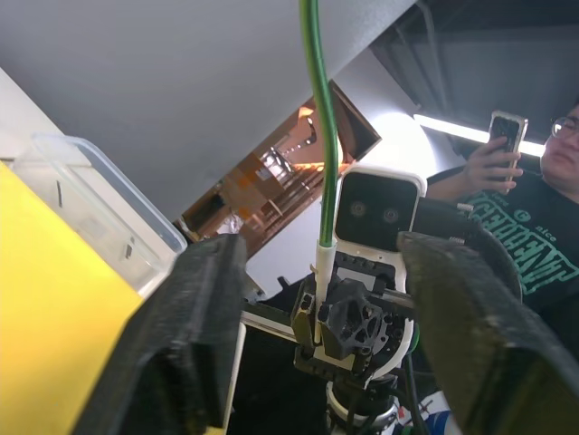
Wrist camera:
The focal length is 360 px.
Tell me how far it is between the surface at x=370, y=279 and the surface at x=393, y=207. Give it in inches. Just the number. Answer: 1.6
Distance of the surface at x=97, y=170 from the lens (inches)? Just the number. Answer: 18.4
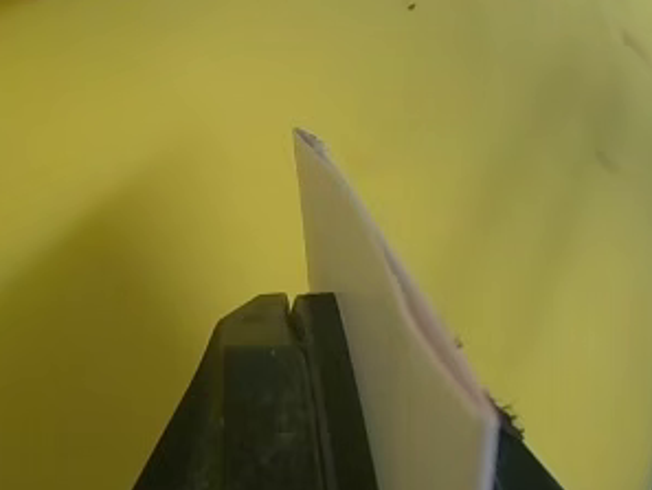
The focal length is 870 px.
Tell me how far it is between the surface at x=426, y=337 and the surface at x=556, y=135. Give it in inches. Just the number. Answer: 7.7
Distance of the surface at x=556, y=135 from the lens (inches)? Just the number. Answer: 9.7
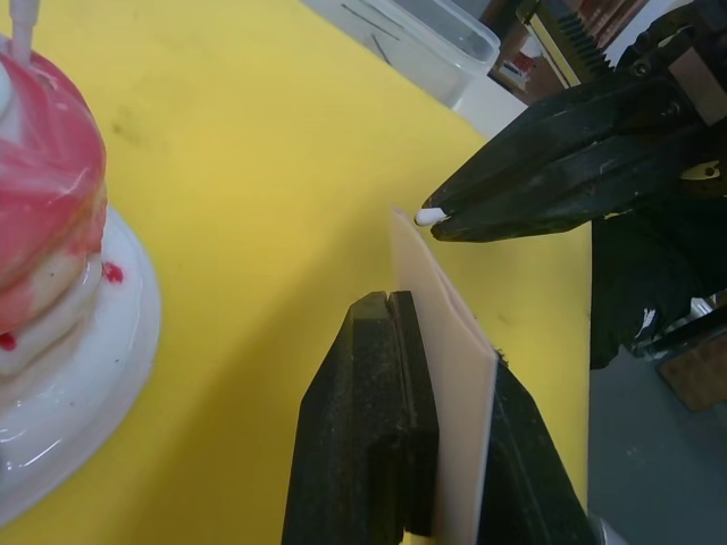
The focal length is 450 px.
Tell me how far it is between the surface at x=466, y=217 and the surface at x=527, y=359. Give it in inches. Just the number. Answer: 5.4
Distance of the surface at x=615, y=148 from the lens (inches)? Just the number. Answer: 4.4
